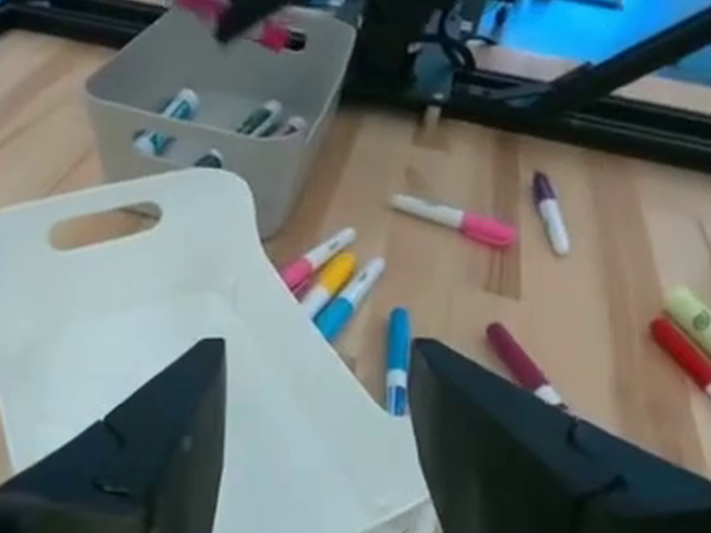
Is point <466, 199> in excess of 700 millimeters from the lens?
Nope
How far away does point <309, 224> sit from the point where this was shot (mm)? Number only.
436
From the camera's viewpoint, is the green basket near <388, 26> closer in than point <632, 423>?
Not in frame
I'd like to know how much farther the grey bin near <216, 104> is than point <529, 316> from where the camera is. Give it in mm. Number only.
119
